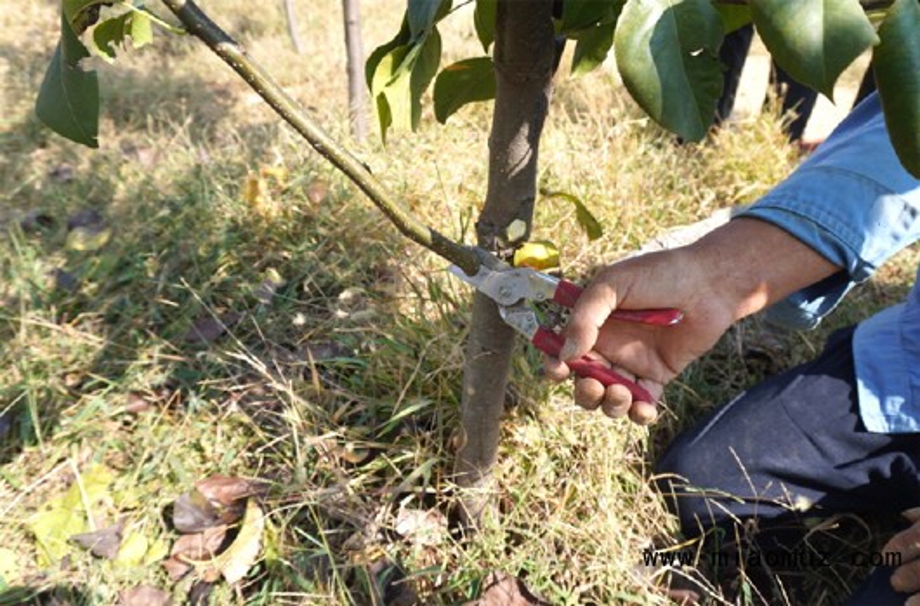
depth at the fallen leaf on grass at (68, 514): 104.4 cm
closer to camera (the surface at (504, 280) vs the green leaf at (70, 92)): the green leaf at (70, 92)
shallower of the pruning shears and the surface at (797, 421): the pruning shears
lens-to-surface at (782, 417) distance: 115.5 cm
